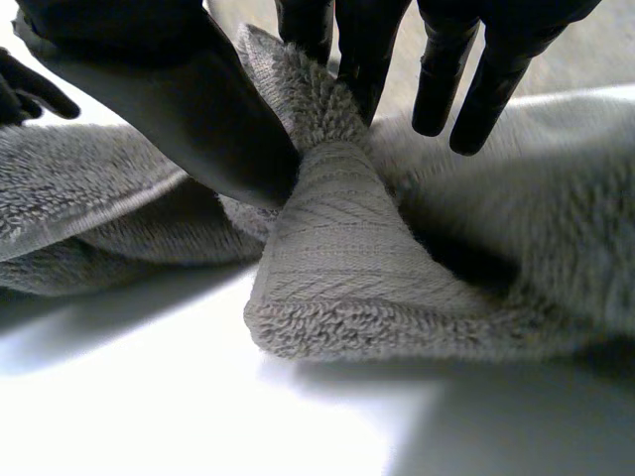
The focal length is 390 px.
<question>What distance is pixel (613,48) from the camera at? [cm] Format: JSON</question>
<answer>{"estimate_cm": 47.8}</answer>
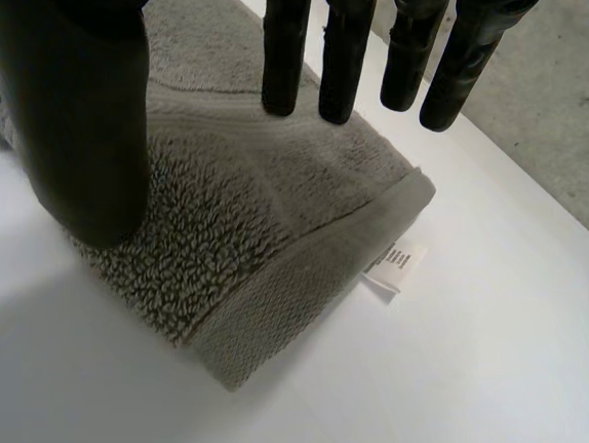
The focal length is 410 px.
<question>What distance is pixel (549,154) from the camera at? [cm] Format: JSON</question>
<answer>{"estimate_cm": 54.2}</answer>
